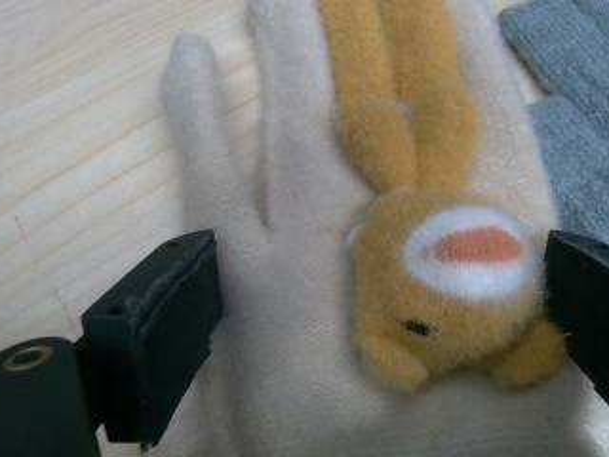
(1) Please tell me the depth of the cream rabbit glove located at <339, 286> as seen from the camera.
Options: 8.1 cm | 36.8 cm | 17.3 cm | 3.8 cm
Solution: 8.1 cm
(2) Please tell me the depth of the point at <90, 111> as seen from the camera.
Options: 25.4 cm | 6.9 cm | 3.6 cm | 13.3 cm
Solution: 13.3 cm
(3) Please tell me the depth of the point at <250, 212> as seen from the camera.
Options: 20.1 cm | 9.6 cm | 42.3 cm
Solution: 9.6 cm
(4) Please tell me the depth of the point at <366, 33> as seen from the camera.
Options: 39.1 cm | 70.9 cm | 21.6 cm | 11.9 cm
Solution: 11.9 cm
